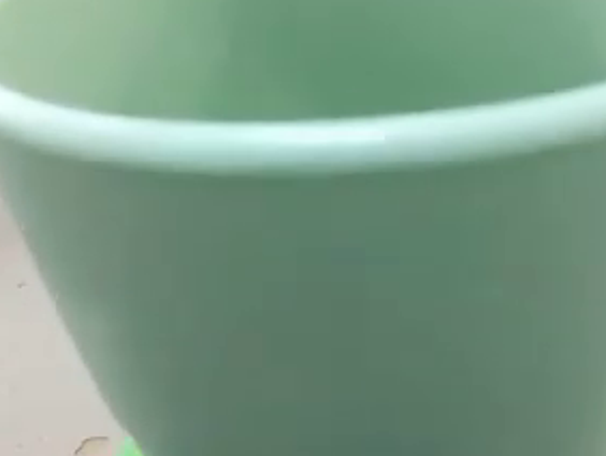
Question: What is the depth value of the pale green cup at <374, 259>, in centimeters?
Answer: ~5.6 centimeters

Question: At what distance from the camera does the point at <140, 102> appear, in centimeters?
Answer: ~10.7 centimeters

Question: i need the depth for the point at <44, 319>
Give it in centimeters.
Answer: ~28.9 centimeters

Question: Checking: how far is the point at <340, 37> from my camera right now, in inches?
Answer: ~4.7 inches

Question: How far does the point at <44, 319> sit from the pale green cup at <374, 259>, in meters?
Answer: ~0.258 meters

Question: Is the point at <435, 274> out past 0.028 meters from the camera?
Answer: yes

